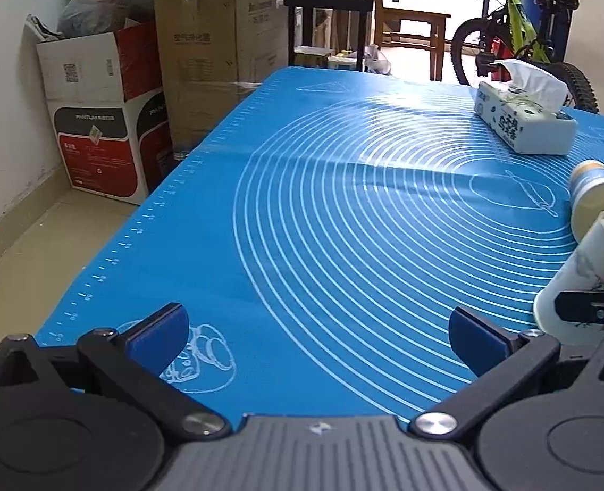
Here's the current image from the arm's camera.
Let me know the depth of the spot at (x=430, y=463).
Roughly 5.1 centimetres.
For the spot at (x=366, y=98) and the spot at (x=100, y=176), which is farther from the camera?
It's the spot at (x=100, y=176).
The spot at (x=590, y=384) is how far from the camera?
Close to 6.1 centimetres.
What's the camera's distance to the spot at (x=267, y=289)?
I'd say 26.6 centimetres.
